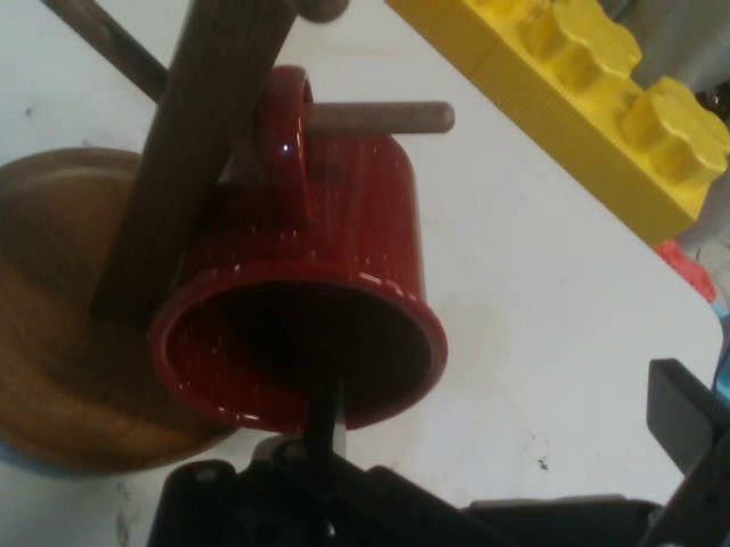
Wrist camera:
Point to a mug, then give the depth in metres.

(308, 296), 0.291 m

